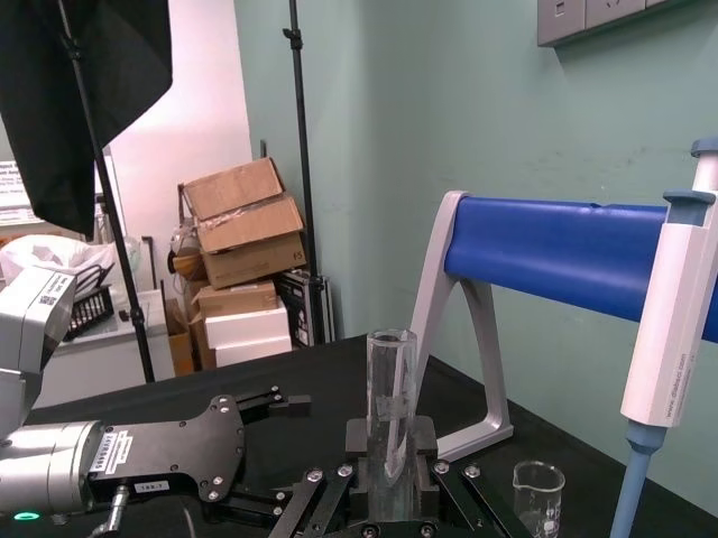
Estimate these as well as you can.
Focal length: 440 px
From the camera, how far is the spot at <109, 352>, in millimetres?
1118 millimetres

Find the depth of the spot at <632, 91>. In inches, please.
25.1 inches

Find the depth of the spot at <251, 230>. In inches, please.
68.7 inches

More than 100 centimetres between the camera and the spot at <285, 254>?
yes

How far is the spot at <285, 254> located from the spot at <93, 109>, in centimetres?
95.9 centimetres

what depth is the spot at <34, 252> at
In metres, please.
1.229 metres

